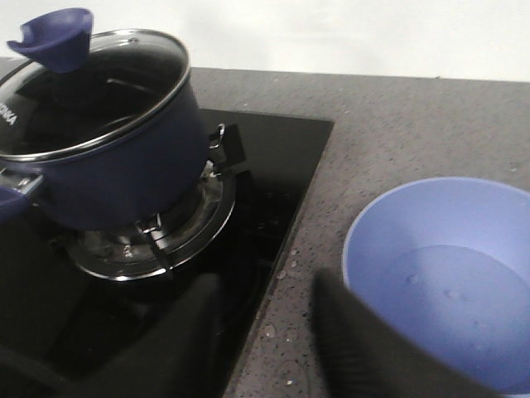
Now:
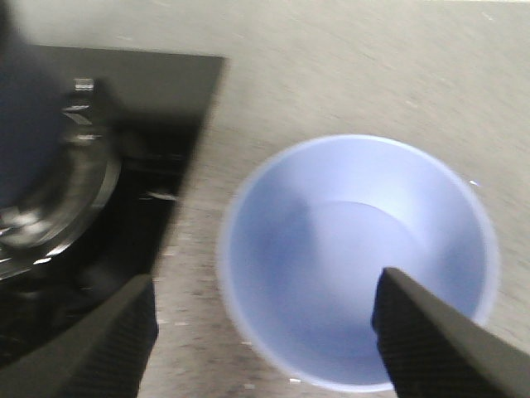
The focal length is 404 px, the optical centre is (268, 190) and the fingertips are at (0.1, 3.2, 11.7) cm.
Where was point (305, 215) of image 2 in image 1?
[411, 256]
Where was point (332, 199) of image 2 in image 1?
[437, 242]
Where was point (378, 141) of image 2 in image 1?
[477, 182]
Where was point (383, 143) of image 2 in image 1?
[483, 185]
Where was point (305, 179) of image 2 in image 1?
[409, 219]
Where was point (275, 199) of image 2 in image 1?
[380, 237]
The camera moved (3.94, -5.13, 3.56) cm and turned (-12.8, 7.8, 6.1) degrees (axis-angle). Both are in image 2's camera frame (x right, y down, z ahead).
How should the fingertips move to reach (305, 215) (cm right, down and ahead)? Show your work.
In image 1: (411, 256)
Lens distortion: small
Without the rotation = (411, 256) rotated by (12.8, -7.8, -6.1) degrees = (352, 152)
Disparity in y = 152 − 215 = -63 px
Pixels from centre = 152 − 190 = -38 px
Depth = (focal length × move down − pixels from centre × move ahead) / disparity = (404 × (-5.13) − (-38) × 3.56) / (-63) = (-2072.52 − (-135.28)) / (-63) = -1937.24 / (-63) = 30.7 cm
Right of the camera = (x − centre x) × depth / focal length = (305 − 268) × 30.7 / 404 = 2.8 cm
Down from the camera = (y − centre y) × depth / focal length = (215 − 190) × 30.7 / 404 = 1.9 cm
From the fingertips = (right, down, depth) − fingertips = (2.8, 1.9, 30.7) − (0.1, 3.2, 11.7) = (2.7, -1.3, 19.0) cm
Is that point where the fingertips would close? no
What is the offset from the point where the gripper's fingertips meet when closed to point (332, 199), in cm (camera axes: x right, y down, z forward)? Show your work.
In image 1: (437, 242)
Lens distortion: small
Without the rotation = (437, 242) rotated by (12.8, -7.8, -6.1) degrees = (375, 136)
Disparity in y = 136 − 199 = -63 px
Pixels from centre = 136 − 190 = -54 px
Depth = (focal length × move down − pixels from centre × move ahead) / disparity = (404 × (-5.13) − (-54) × 3.56) / (-63) = (-2072.52 − (-192.24)) / (-63) = -1880.28 / (-63) = 29.8 cm
Right of the camera = (x − centre x) × depth / focal length = (332 − 268) × 29.8 / 404 = 4.7 cm
Down from the camera = (y − centre y) × depth / focal length = (199 − 190) × 29.8 / 404 = 0.7 cm
From the fingertips = (right, down, depth) − fingertips = (4.7, 0.7, 29.8) − (0.1, 3.2, 11.7) = (4.6, -2.5, 18.1) cm
Is that point where the fingertips would close? no
